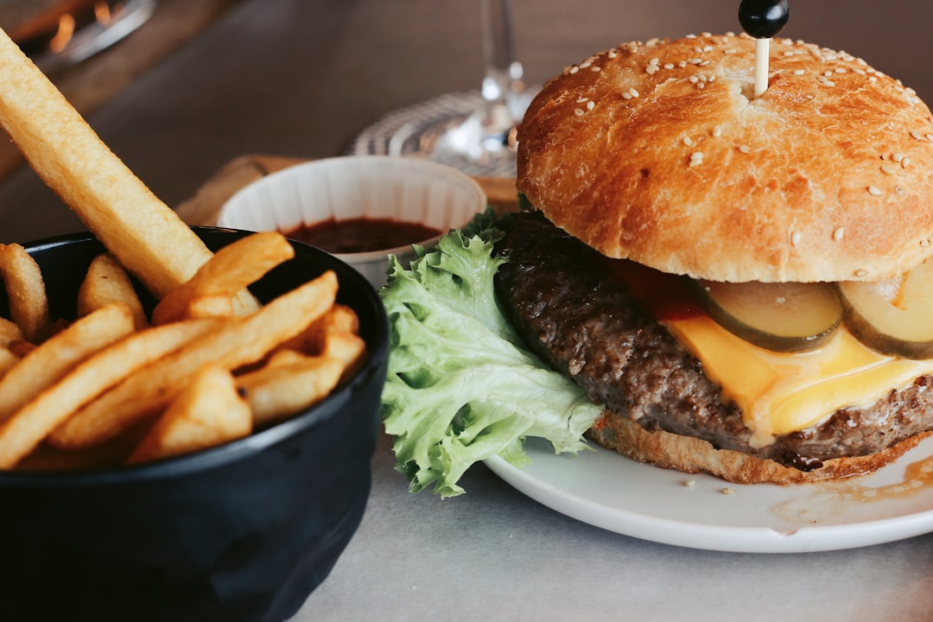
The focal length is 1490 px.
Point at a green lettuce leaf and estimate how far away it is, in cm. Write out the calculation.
Pixel: (466, 368)
Edge pixels: (433, 248), (491, 455)
Size in pixels = sqrt((491 - 433)^2 + (455 - 248)^2) = 215 px
Actual size ≈ 5.9 cm
Depth = focal length * actual size / size in pixels = 1490 * 5.9 / 215 = 40.9 cm
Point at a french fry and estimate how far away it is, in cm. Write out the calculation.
Pixel: (191, 358)
Edge pixels: (51, 442), (334, 285)
Size in pixels = sqrt((334 - 51)^2 + (442 - 285)^2) = 324 px
Actual size ≈ 6.8 cm
Depth = focal length * actual size / size in pixels = 1490 * 6.8 / 324 = 31.3 cm
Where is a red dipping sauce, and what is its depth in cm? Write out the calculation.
Pixel: (362, 234)
Edge pixels: (286, 236), (441, 232)
Size in pixels = sqrt((441 - 286)^2 + (236 - 232)^2) = 155 px
Actual size ≈ 5.4 cm
Depth = focal length * actual size / size in pixels = 1490 * 5.4 / 155 = 51.9 cm
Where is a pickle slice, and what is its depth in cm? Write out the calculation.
Pixel: (774, 313)
Edge pixels: (698, 300), (840, 320)
Size in pixels = sqrt((840 - 698)^2 + (320 - 300)^2) = 143 px
Actual size ≈ 3.9 cm
Depth = focal length * actual size / size in pixels = 1490 * 3.9 / 143 = 40.6 cm
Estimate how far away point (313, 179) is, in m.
0.534
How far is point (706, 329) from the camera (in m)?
0.407
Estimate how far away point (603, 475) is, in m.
0.412
